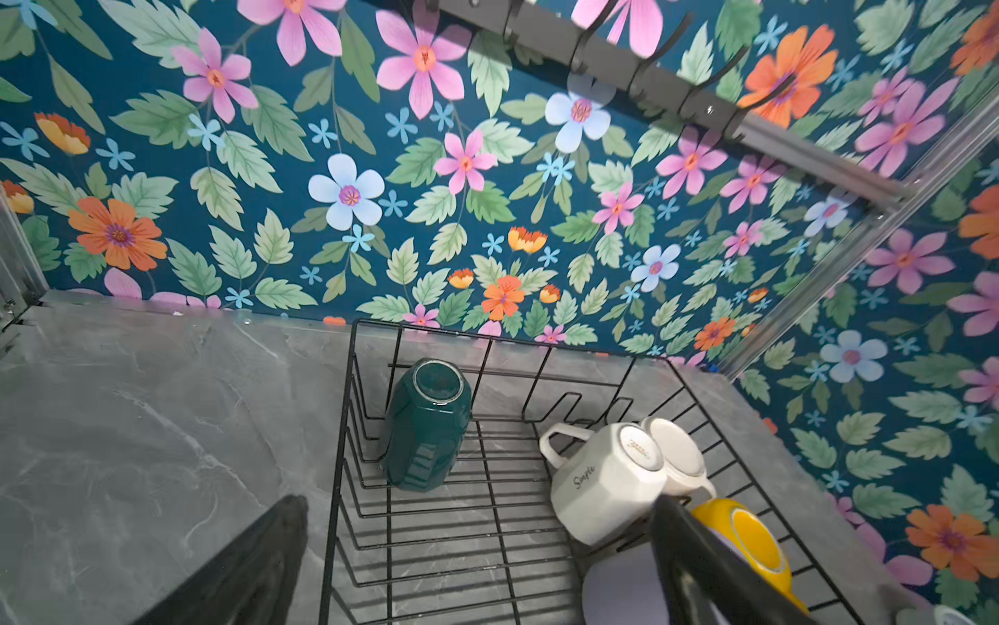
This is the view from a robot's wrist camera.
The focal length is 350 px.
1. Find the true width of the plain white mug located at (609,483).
11.9 cm
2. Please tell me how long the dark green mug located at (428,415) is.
12.6 cm
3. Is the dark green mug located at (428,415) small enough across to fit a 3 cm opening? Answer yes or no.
No
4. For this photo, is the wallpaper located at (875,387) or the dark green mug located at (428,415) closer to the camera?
The dark green mug
